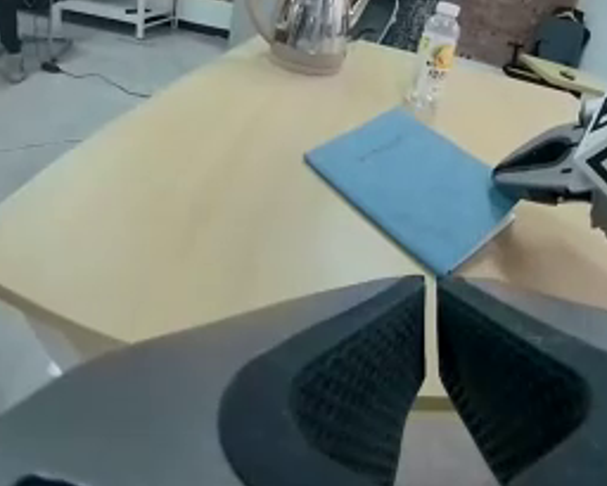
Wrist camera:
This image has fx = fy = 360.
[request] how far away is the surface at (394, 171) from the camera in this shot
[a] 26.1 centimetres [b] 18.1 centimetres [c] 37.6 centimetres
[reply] c
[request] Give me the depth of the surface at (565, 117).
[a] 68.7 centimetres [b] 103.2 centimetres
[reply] a
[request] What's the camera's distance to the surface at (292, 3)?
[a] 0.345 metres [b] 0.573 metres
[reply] b
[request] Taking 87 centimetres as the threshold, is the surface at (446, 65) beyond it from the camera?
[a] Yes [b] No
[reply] b
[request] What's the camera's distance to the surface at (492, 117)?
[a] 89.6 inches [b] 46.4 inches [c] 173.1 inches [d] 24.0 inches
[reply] d
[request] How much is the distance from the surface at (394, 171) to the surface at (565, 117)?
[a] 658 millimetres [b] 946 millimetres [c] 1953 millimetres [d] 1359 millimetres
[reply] a
